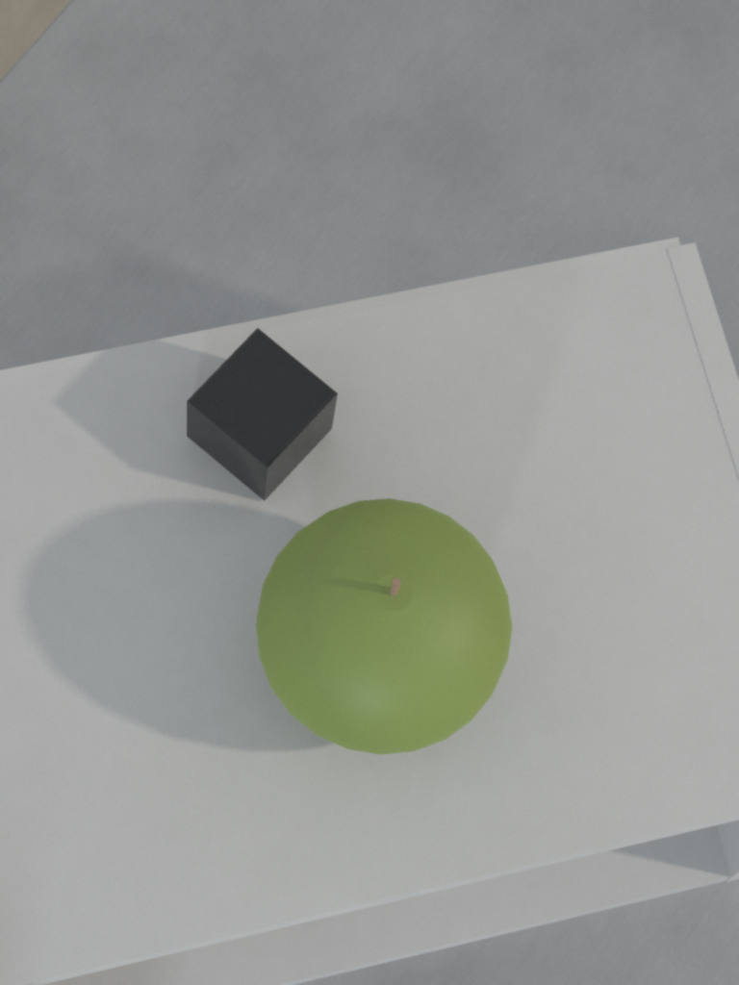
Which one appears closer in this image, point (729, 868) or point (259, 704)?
point (259, 704)

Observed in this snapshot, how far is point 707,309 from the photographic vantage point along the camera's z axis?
2.656ft

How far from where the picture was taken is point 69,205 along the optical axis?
3.237 feet

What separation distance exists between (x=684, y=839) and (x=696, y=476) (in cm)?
18.3

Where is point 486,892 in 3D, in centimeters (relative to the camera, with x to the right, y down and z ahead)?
(4.5, 15.3, 89.3)

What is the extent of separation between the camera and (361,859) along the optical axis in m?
0.737

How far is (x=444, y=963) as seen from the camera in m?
0.893

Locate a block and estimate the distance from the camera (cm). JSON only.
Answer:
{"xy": [261, 414], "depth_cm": 74.8}

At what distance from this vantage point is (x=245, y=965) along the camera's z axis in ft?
2.877

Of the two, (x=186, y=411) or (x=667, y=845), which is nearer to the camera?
(x=186, y=411)

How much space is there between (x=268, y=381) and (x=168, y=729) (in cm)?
11.6

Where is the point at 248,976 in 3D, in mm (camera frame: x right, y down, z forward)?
(-45, 182, 876)

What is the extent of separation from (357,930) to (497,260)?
293 mm

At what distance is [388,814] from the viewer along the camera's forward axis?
74.3 centimetres

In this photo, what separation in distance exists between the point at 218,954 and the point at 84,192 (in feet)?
1.074

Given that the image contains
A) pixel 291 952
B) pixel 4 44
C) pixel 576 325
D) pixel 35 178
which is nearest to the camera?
pixel 576 325

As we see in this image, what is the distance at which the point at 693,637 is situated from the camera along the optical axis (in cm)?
77.0

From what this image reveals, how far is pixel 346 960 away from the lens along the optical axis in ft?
2.888
